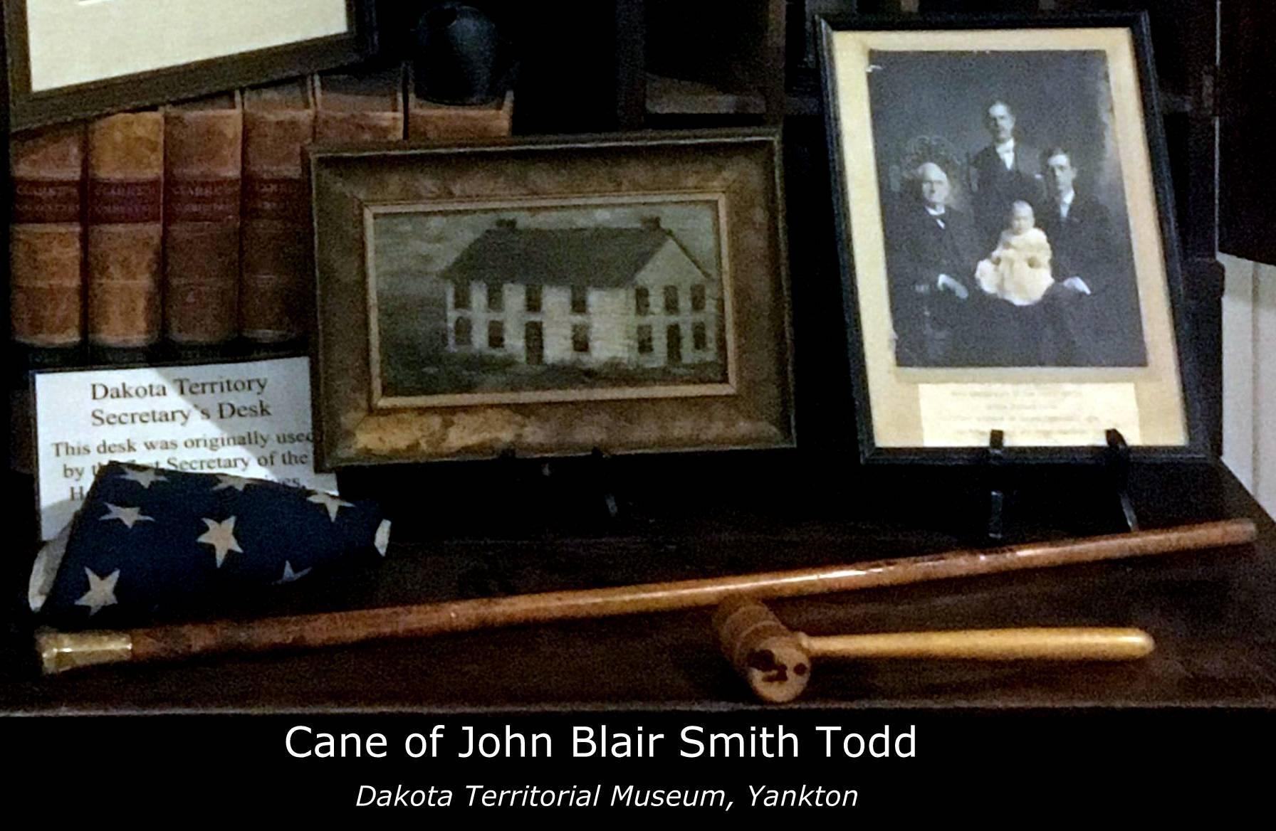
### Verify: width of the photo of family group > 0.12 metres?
yes

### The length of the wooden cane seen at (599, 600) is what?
It measures roughly 0.84 metres.

